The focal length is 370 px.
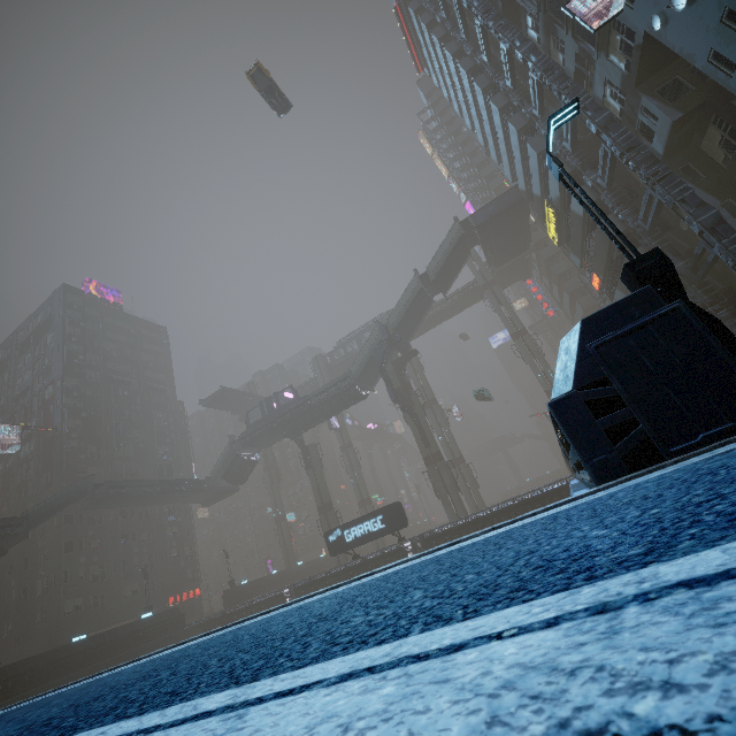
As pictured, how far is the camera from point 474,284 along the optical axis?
5728cm

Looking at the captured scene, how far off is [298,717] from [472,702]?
483 mm

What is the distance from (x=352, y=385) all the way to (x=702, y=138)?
33.4 metres

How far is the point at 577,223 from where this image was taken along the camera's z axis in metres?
27.3

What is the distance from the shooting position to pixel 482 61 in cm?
3109

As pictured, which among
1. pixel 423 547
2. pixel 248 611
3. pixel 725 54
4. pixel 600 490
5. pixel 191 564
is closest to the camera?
pixel 600 490

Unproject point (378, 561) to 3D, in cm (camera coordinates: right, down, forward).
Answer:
(94, 1660, 3153)

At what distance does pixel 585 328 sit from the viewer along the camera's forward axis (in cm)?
504

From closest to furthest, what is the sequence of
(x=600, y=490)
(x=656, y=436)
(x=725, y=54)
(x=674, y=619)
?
1. (x=674, y=619)
2. (x=600, y=490)
3. (x=656, y=436)
4. (x=725, y=54)

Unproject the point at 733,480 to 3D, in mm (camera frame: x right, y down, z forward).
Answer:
(1638, 503, 1651)

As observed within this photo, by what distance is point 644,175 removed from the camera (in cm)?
1859

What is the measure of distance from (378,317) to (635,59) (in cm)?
4976

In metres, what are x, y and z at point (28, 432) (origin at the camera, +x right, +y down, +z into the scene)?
(-44.96, 8.60, 48.69)

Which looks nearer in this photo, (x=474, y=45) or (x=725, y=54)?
(x=725, y=54)

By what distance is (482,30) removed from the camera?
27.8 metres

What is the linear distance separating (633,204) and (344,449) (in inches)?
1872

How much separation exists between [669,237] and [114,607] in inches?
2454

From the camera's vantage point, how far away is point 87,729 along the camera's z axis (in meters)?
1.75

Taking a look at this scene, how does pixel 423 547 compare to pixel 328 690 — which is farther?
pixel 423 547

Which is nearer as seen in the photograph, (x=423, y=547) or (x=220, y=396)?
(x=423, y=547)

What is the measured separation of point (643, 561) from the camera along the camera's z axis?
101 cm

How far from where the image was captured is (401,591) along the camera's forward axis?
2.22 metres

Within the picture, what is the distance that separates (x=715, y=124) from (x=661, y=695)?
27066mm
